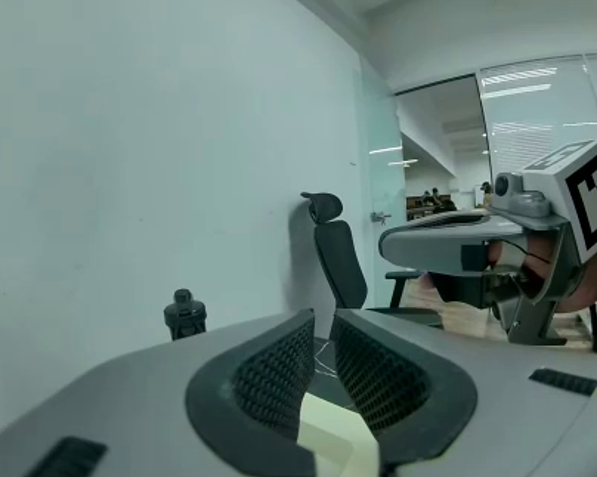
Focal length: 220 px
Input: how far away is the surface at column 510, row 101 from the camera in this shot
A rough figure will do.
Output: About 1.4m
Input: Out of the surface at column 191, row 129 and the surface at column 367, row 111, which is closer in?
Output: The surface at column 191, row 129
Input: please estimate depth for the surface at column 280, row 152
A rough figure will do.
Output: About 1.1m
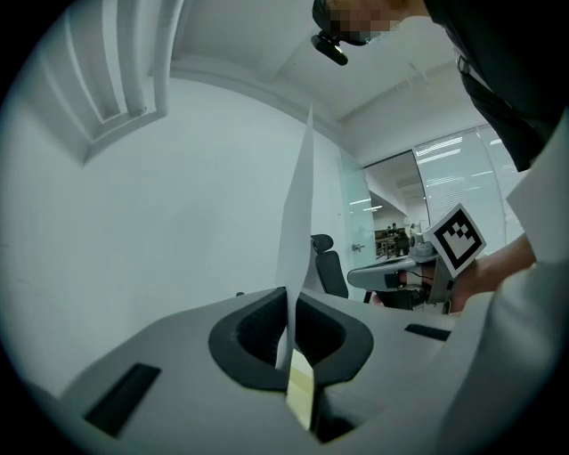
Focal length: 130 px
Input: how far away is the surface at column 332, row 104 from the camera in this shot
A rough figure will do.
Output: About 2.0m
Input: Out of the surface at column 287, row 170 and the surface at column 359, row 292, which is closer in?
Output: The surface at column 287, row 170
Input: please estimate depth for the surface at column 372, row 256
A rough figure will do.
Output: About 2.2m
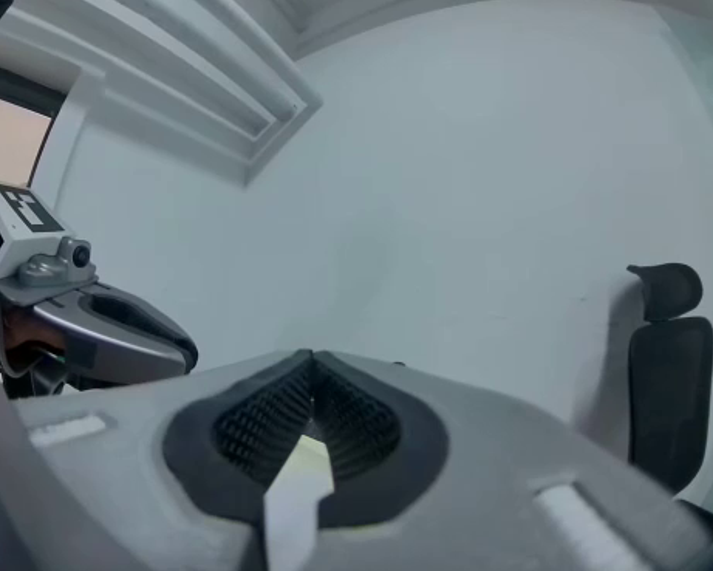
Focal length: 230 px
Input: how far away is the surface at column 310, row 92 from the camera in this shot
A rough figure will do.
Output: About 1.0m
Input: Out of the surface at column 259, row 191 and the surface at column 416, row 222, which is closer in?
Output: The surface at column 416, row 222
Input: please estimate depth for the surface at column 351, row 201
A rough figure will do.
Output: About 1.0m
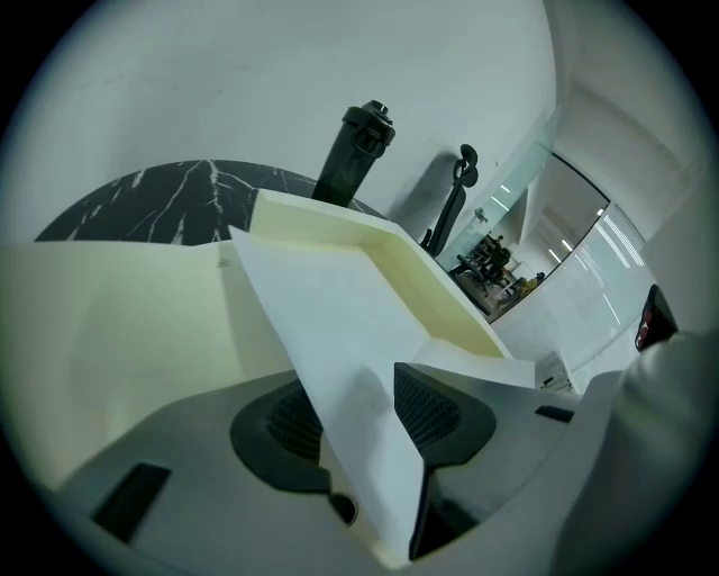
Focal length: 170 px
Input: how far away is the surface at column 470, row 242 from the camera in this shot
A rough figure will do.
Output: About 1.7m
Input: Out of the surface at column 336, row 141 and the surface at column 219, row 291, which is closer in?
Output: The surface at column 219, row 291
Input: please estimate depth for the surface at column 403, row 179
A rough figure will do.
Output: About 0.8m
